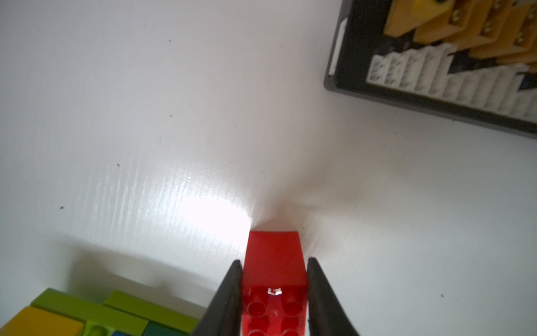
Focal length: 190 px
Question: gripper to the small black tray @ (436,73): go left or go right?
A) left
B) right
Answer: B) right

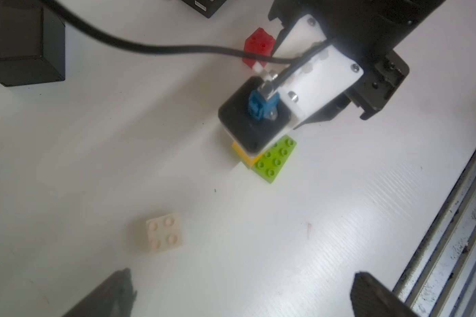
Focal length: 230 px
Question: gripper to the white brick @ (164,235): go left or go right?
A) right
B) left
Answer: B) left

